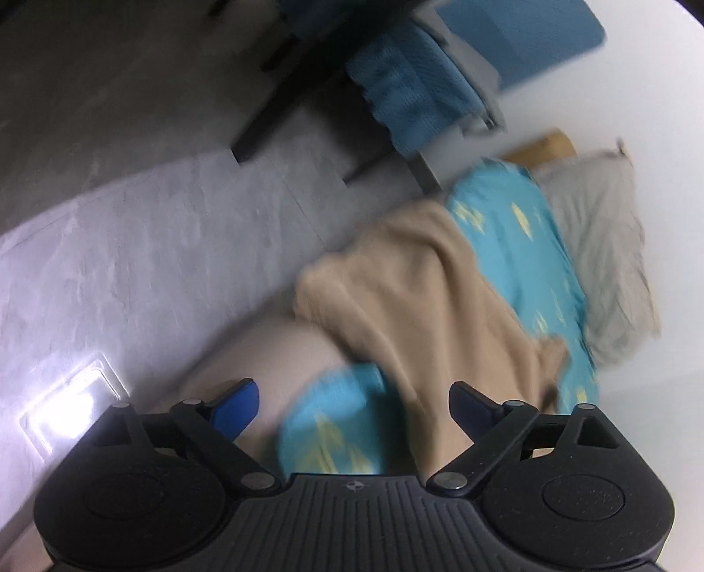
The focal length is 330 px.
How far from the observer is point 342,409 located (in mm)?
161

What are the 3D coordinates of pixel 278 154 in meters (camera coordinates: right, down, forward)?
(-0.193, -0.378, 0.745)

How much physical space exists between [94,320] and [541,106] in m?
1.354

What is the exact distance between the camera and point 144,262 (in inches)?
18.53

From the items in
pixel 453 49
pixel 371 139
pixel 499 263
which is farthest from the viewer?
pixel 371 139

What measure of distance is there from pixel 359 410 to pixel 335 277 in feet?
0.289

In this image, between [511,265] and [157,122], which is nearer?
[511,265]

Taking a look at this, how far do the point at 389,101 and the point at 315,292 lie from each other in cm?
69.5

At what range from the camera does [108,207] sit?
0.435m

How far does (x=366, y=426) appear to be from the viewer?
0.165 meters

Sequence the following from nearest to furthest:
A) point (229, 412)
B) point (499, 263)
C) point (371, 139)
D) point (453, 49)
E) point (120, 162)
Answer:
point (229, 412) < point (499, 263) < point (120, 162) < point (453, 49) < point (371, 139)

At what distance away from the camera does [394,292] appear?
8.40 inches

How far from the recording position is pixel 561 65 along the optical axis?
0.729m

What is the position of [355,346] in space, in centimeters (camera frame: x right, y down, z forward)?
(0.0, 2.4, 18.6)

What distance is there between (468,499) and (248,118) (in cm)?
87.6

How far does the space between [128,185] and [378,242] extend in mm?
520

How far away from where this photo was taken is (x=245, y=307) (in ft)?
1.949

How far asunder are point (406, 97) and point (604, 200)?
62.7 cm

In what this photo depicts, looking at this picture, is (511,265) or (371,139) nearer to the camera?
(511,265)

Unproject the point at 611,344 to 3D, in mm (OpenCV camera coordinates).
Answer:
(850, 133, 834)

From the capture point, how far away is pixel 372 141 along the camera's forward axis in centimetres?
103.6

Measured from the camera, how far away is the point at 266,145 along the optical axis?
72.3cm

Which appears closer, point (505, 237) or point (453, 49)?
point (505, 237)
